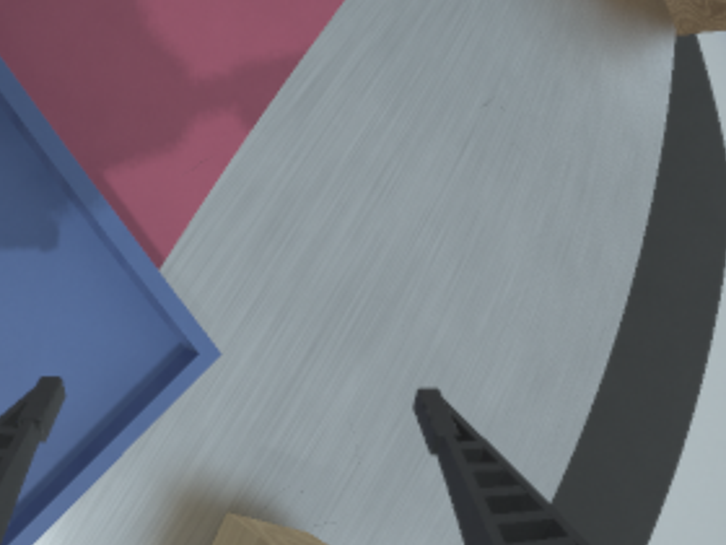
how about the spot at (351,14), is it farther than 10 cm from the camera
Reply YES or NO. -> YES.
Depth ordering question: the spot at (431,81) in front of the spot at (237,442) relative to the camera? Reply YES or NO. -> NO.
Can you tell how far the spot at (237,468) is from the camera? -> 23.9 cm.
